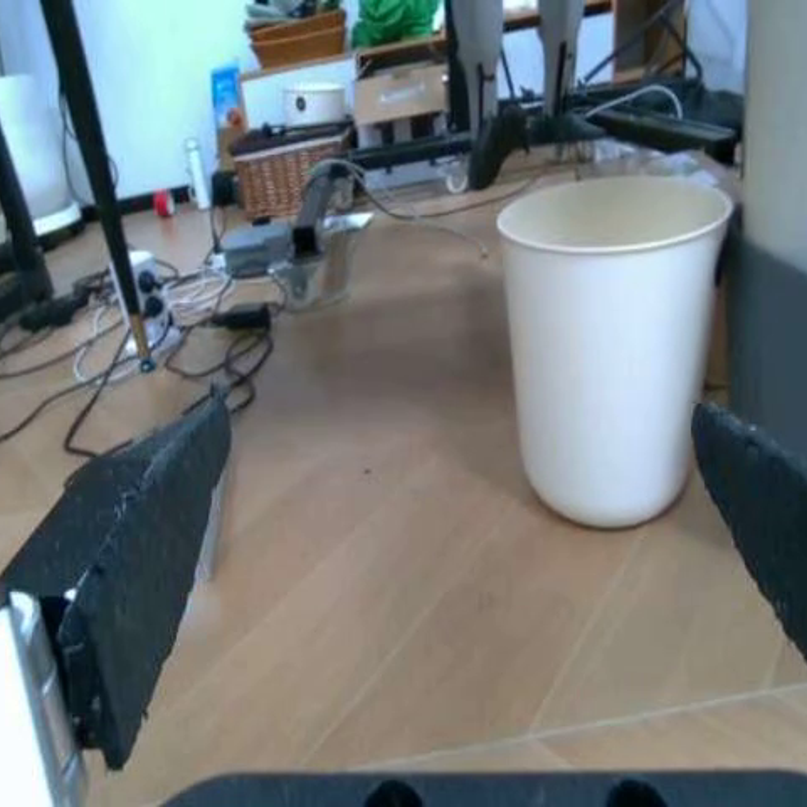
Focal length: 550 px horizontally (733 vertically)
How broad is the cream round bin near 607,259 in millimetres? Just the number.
189
